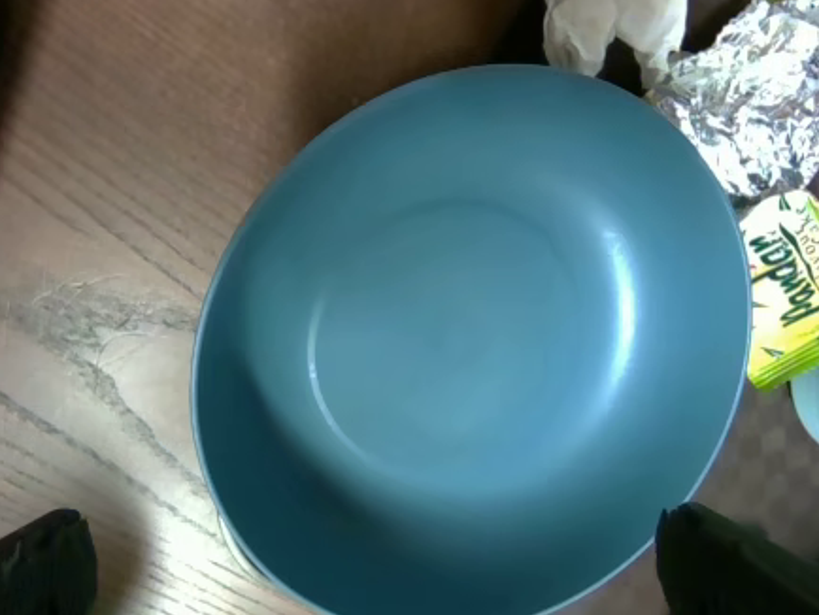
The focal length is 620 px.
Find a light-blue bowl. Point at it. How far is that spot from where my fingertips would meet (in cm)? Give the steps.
Where the fingertips would meet: pixel (364, 542), depth ≈ 9.5 cm
Light-blue bowl: pixel (472, 351), depth ≈ 25.7 cm
Forward = object depth − fingertip depth = 25.7 − 9.5 = 16.2 cm
Right of the fingertips ≈ 4.4 cm
Down from the fingertips ≈ -2.3 cm
Straight-line distance = √(forward² + right² + down²) = √(16.2² + 4.4² + (-2.3)²) = 16.9 cm
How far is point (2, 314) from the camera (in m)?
0.235
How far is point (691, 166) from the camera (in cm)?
20.4
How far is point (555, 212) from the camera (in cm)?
23.9
